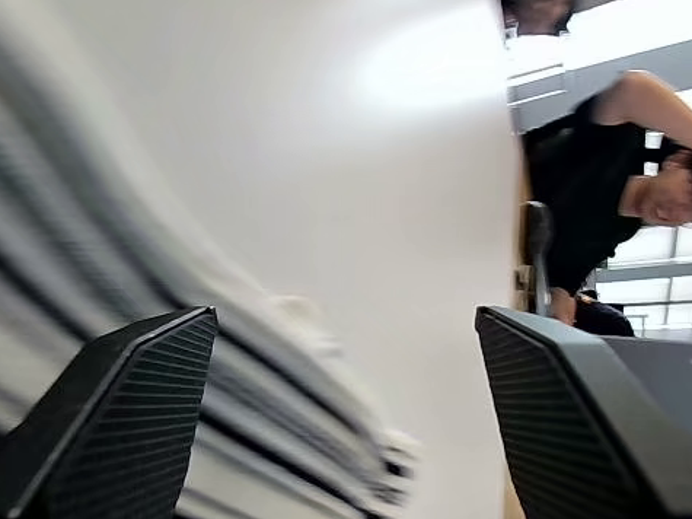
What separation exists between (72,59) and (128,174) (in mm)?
24

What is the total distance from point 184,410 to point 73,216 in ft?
0.146

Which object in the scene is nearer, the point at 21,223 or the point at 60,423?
the point at 60,423

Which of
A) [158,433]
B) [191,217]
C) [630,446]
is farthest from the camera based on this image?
[191,217]

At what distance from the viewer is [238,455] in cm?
11.4

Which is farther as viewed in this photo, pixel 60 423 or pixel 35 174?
pixel 35 174

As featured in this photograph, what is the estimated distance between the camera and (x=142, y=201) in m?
0.102

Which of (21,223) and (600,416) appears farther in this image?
(21,223)

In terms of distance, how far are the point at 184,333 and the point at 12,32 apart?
64 mm

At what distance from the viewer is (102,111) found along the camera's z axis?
0.320 feet

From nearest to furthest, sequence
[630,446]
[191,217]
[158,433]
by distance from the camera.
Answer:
[630,446] → [158,433] → [191,217]

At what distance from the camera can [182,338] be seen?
0.086 meters

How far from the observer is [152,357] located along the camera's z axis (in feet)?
0.241

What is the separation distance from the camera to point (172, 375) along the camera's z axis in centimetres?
8.1

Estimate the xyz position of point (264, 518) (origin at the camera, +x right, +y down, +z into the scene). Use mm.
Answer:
(-23, 72, 119)

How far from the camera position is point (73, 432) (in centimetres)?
5.5

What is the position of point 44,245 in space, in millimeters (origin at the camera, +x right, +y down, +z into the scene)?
(-56, -2, 84)

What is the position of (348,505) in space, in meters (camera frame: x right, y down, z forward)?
(0.001, 0.089, 0.154)

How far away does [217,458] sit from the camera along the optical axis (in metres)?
0.109

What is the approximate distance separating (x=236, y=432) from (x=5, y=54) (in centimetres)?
9.4

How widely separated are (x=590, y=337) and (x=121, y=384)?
73mm

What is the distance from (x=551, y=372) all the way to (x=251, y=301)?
0.273 feet

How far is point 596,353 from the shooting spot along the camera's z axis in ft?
0.216
